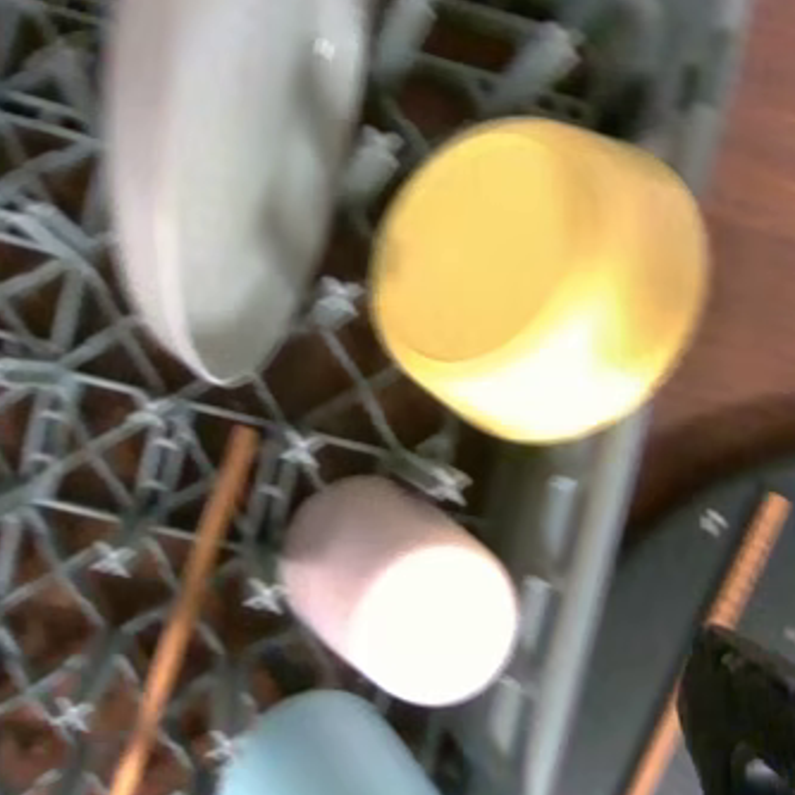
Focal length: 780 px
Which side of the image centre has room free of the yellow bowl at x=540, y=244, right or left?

left

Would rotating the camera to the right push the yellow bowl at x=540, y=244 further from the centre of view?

no

